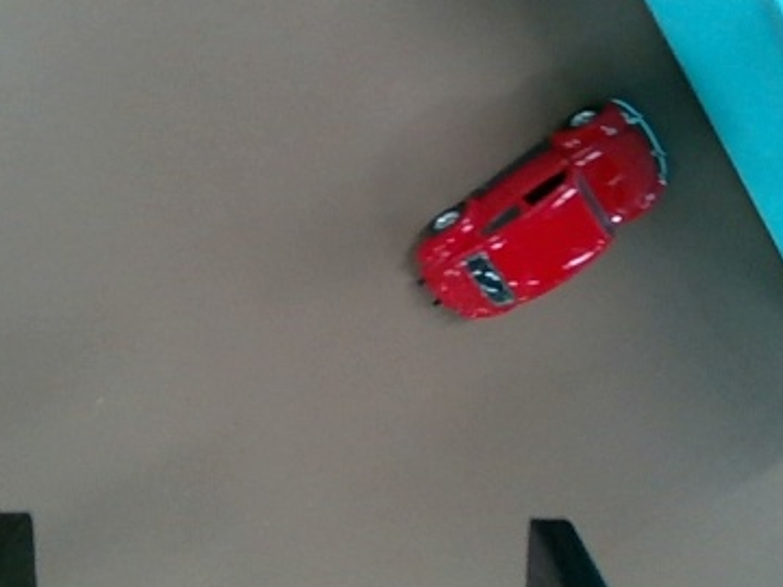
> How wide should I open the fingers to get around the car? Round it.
Approximately 2 inches.
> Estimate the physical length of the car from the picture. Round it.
Approximately 4 inches.
